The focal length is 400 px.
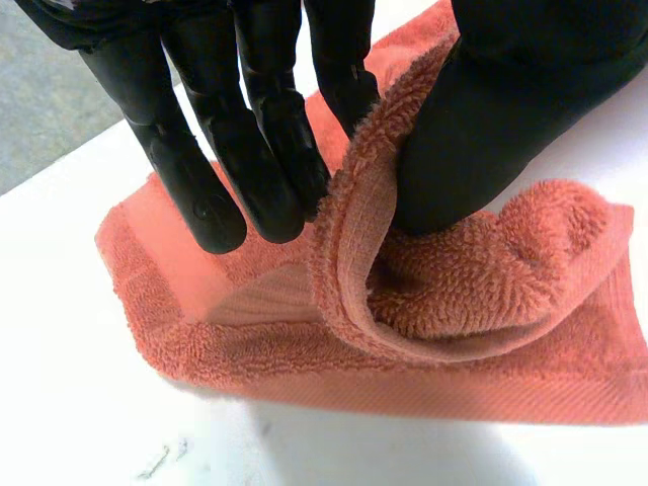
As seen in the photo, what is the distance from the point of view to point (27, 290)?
365mm

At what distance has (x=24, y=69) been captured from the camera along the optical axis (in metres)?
0.525

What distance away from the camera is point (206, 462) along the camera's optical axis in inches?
9.23

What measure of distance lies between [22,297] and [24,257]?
6.6 cm

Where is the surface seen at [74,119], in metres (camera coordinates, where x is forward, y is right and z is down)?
(0.578, -0.367, -0.186)

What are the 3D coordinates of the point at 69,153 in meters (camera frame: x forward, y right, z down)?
(0.591, -0.383, -0.140)

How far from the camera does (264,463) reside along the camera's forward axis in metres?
0.225

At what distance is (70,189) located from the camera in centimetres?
48.6

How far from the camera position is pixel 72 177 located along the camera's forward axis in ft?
1.681

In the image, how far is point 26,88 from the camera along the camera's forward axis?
0.535 meters

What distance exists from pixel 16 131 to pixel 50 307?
0.356 metres

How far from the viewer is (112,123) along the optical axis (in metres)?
0.603

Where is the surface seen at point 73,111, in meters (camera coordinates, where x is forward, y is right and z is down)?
(0.572, -0.365, -0.196)

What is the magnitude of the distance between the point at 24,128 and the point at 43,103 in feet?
0.141

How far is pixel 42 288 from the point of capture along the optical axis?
360 mm
